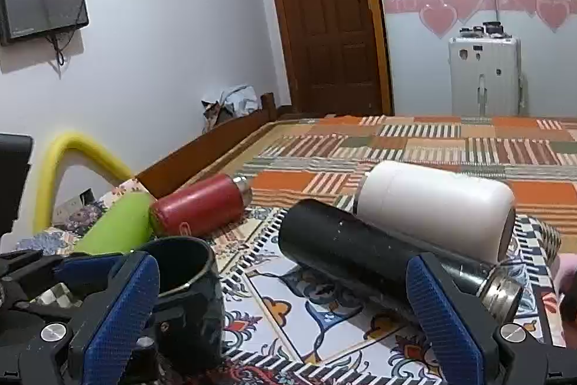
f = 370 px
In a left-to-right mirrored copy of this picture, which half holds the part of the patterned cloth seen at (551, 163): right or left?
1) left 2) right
1)
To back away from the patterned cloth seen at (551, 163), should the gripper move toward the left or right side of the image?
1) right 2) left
2)
